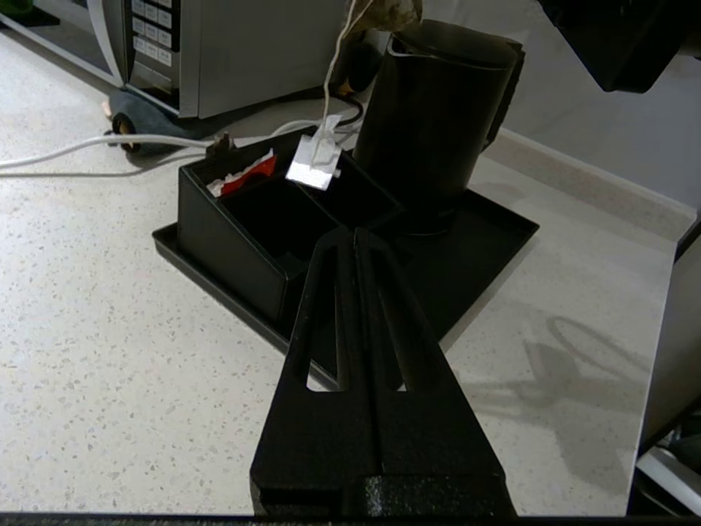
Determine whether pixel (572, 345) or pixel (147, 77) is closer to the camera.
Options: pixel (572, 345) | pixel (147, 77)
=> pixel (572, 345)
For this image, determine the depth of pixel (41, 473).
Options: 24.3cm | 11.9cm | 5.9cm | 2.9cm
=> 24.3cm
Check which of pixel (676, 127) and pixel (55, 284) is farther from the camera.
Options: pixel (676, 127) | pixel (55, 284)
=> pixel (676, 127)
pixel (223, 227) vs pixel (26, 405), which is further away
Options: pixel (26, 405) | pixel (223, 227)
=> pixel (223, 227)
